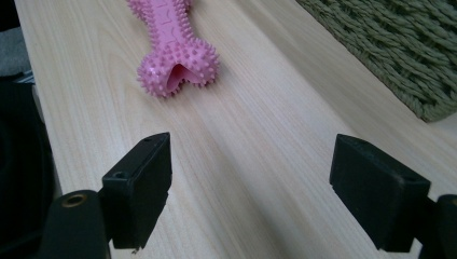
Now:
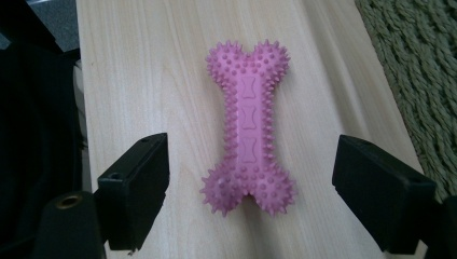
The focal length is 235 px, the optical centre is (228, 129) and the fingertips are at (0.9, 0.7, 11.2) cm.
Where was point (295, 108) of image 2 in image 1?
[211, 20]
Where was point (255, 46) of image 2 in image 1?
out of view
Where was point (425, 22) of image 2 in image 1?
out of view
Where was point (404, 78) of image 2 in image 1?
out of view
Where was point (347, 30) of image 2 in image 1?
out of view
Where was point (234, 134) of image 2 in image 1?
[155, 31]
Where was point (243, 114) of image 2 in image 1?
[160, 16]
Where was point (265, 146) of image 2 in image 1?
[182, 28]
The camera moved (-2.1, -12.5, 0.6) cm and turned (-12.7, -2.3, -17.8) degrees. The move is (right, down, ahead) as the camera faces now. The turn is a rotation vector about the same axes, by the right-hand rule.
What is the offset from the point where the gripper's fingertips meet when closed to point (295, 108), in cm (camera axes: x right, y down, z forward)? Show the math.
In image 1: (211, 20)
Lens distortion: small
With the camera's turn undone = (211, 20) rotated by (12.7, 2.3, 17.8) degrees = (267, -50)
Shift in y = -50 - 108 = -158 px
Pixels from centre = -50 - 129 = -179 px
Depth = (focal length * move down - pixels from centre * move ahead) / shift = (235 * (-12.5) - (-179) * 0.6) / (-158) = (-2937.5 - (-107.4)) / (-158) = -2830.1 / (-158) = 17.9 cm
Right of the camera = (x - centre x) * depth / focal length = (295 - 228) * 17.9 / 235 = 5.1 cm
Down from the camera = (y - centre y) * depth / focal length = (108 - 129) * 17.9 / 235 = -1.6 cm
From the fingertips = (right, down, depth) - fingertips = (5.1, -1.6, 17.9) - (0.9, 0.7, 11.2) = (4.2, -2.3, 6.7) cm
Between the fingers? no
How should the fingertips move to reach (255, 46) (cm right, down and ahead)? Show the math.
In image 1: out of view, so can't triangulate
Depth: about 16.1 cm
Right of the camera = (x - centre x) * depth / focal length = (255 - 228) * 16.1 / 235 = 1.8 cm
Down from the camera = (y - centre y) * depth / focal length = (46 - 129) * 16.1 / 235 = -5.7 cm
From the fingertips = (right, down, depth) - fingertips = (1.8, -5.7, 16.1) - (0.9, 0.7, 11.2) = (0.9, -6.4, 4.9) cm
Between the fingers? no
